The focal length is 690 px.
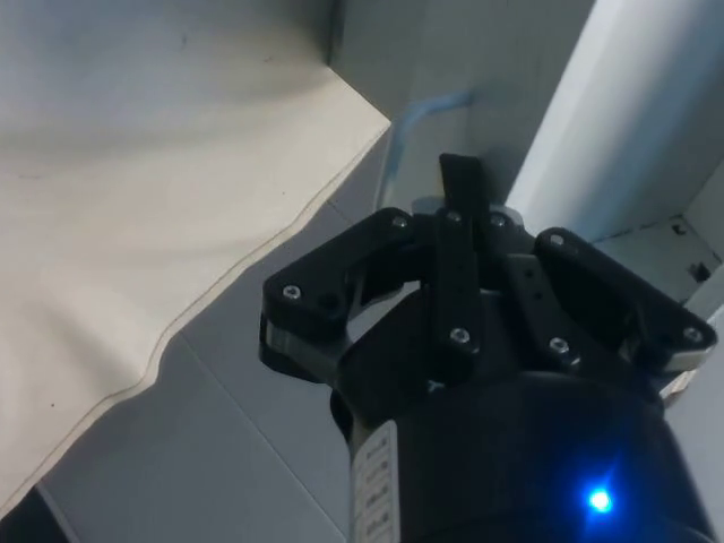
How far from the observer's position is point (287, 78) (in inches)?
21.57

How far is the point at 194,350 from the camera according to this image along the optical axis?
4.460 feet

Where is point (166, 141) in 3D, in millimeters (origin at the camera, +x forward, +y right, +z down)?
(505, -144, -104)

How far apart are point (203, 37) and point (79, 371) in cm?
32.5

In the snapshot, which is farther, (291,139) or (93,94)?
(291,139)

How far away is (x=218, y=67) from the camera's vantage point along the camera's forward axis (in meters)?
0.490

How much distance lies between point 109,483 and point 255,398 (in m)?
0.324

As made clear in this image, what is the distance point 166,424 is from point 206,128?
36.45 inches

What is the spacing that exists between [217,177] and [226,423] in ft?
2.667

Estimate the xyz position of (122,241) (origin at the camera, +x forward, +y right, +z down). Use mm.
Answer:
(546, -191, -34)

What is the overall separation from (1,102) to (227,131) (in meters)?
0.179

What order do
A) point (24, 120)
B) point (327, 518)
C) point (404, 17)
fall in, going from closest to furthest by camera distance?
1. point (24, 120)
2. point (404, 17)
3. point (327, 518)

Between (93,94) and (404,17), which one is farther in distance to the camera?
(404,17)

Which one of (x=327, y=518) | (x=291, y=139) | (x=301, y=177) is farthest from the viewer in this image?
(x=327, y=518)

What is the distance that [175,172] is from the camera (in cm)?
53.4

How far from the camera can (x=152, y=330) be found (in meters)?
0.653

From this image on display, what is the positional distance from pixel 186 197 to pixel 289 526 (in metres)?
0.814

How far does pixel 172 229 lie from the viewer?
577 millimetres

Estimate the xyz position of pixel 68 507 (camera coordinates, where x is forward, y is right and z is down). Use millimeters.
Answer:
(1324, -564, 426)

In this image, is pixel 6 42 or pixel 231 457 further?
pixel 231 457

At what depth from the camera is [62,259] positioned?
1.687ft

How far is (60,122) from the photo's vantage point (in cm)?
43.2

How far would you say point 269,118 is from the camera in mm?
566
